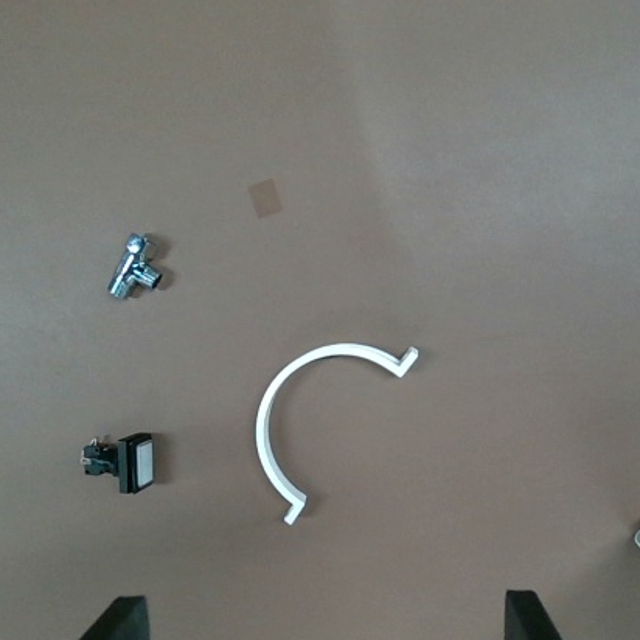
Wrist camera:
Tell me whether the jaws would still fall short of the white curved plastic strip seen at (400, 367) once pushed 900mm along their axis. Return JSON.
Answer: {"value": false}
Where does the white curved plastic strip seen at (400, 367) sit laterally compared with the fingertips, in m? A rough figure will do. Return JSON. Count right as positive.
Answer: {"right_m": 0.04}
